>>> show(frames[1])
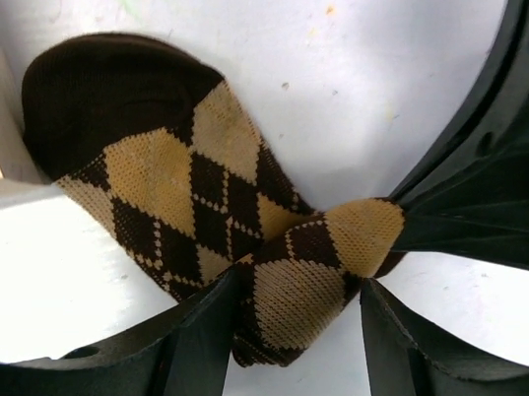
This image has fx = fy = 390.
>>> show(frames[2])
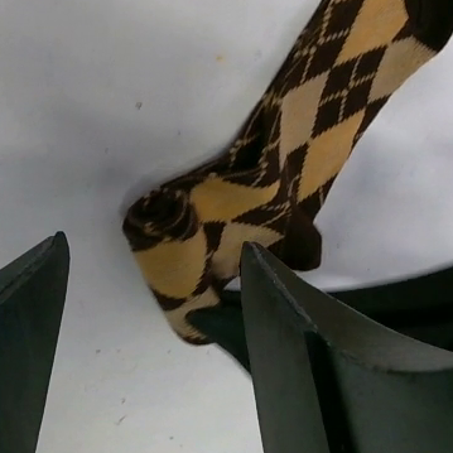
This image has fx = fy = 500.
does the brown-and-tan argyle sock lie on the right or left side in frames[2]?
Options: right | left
right

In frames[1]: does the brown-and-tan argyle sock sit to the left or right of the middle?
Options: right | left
left

